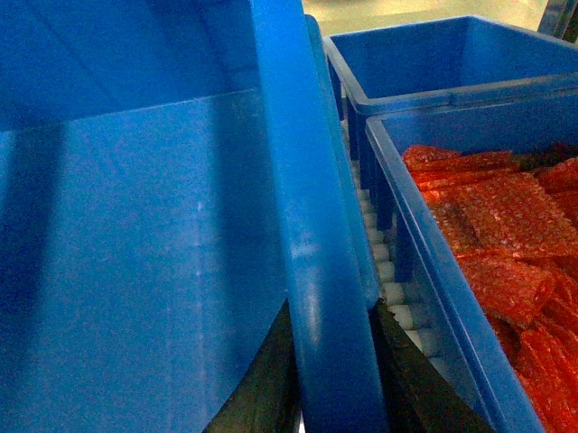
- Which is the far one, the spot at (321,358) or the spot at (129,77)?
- the spot at (129,77)
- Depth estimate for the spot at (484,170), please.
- 440 mm
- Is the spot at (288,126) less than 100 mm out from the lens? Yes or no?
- yes
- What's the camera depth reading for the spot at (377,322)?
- 82 mm
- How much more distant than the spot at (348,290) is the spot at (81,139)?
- 219 mm
